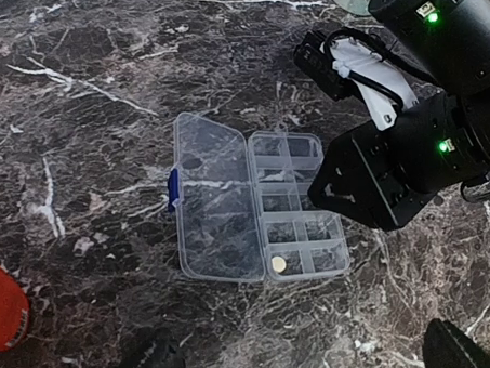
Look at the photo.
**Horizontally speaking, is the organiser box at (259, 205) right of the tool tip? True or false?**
false

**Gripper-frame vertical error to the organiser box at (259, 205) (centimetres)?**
7.5 down

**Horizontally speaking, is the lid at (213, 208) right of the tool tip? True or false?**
false

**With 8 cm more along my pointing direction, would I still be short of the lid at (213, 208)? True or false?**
true

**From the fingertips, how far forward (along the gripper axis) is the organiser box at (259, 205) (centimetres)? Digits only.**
19.1

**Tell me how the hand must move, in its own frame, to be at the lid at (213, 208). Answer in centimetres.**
6.8 left, 6.9 down and 17.7 forward

